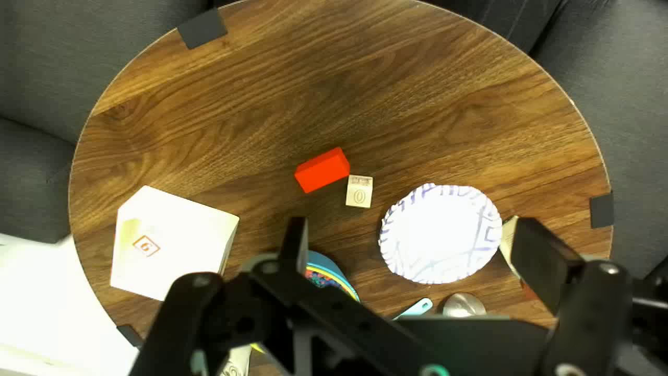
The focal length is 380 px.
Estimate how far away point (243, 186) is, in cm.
50.5
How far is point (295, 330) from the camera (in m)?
0.097
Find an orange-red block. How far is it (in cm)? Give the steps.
Position in the image: (325, 168)
Opposite edges: (298, 181), (346, 159)
Apparent size = sqrt((346 - 298)**2 + (181 - 159)**2) = 53 px
True size ~ 6.4 cm
Distance from the camera = focal length * true size / apparent size = 380 * 6.4 / 53 = 45.9 cm
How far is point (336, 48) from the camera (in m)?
0.415
